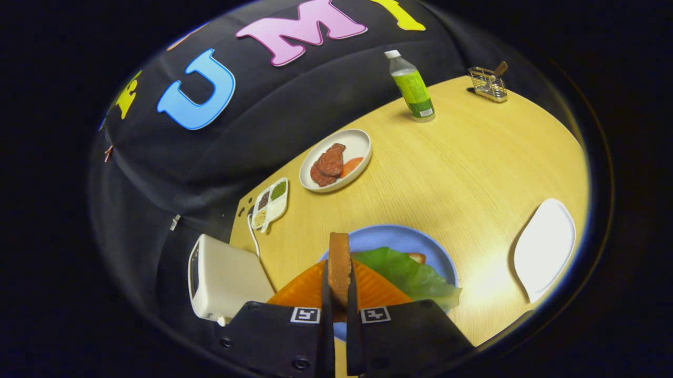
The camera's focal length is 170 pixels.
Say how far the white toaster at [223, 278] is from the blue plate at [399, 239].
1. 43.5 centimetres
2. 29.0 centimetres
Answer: 2
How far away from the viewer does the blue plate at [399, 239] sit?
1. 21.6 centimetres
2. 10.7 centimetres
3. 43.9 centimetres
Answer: 1
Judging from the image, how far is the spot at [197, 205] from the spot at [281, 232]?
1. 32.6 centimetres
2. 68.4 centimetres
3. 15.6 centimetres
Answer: 2
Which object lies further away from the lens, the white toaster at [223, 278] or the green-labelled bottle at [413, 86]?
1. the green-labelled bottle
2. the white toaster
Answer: 1
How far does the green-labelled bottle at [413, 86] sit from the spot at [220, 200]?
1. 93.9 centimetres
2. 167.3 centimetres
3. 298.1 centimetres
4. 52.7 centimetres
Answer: 1
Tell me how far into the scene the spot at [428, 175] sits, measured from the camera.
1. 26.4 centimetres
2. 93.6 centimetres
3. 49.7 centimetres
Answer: 1
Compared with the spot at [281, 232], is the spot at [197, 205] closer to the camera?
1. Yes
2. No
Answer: 2
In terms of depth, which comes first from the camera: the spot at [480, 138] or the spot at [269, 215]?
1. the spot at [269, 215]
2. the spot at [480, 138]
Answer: 2
